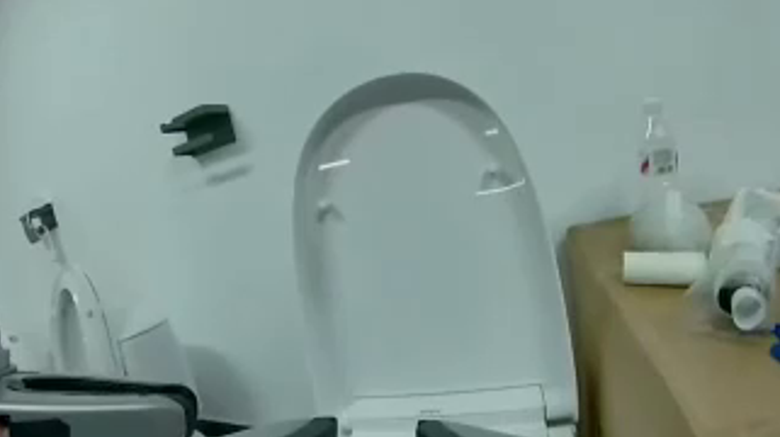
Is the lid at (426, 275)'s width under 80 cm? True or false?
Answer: True
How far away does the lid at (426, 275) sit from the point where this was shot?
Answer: Around 53.5 cm.
